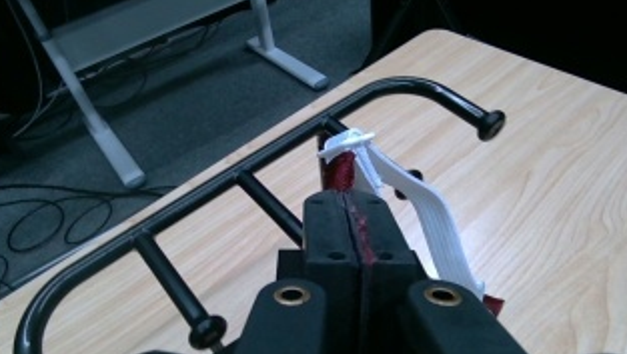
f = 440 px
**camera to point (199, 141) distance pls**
About 1.491 m.

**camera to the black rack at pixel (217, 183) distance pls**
About 0.166 m.

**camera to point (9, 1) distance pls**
About 1.368 m.

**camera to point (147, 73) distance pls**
About 1.836 m.

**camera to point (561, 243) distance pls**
About 0.349 m.

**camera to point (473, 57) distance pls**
About 0.540 m.

